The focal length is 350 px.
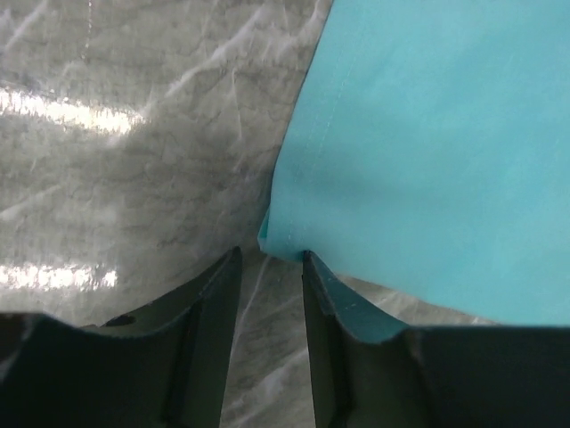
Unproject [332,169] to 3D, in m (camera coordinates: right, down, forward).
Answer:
(0.022, -0.021, 0.158)

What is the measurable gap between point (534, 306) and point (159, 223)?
22.4cm

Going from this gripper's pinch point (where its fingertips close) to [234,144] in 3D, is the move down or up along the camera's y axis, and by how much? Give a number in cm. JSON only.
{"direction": "up", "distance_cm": 4.8}

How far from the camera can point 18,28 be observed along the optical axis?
11.4 centimetres

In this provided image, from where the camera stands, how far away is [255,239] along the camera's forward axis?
6.09 inches

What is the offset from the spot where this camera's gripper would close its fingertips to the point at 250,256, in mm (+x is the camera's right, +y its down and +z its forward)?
(-9, 0, 6)

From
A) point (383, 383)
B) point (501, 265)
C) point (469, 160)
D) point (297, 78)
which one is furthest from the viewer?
point (501, 265)

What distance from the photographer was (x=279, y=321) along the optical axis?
166 mm

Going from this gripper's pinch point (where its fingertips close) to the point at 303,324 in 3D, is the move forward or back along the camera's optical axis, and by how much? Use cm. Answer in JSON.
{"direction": "forward", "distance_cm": 2.1}

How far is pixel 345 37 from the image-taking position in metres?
0.151

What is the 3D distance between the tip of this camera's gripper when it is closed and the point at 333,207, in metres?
0.038

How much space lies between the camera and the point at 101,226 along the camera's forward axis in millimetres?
132

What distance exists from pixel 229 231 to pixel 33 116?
8.1cm

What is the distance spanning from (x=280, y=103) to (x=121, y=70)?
6.2 centimetres

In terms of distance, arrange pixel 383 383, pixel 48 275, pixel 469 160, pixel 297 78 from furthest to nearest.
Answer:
pixel 469 160, pixel 297 78, pixel 48 275, pixel 383 383

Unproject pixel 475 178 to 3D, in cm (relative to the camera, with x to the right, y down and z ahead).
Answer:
(10.0, -2.0, 18.1)

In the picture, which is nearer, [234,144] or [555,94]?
[234,144]

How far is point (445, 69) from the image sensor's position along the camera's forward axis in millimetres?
163

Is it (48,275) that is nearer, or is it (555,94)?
(48,275)

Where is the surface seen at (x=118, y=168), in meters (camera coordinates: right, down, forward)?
(-0.062, -0.018, 0.131)

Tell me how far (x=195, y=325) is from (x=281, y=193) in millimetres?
84

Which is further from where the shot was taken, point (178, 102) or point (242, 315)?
point (242, 315)

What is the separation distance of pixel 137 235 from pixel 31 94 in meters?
0.060

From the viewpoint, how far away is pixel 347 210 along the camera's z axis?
0.538 feet

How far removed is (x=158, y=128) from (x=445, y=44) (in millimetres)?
134

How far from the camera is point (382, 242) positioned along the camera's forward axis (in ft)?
0.569

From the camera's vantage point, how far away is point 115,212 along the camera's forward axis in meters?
0.133
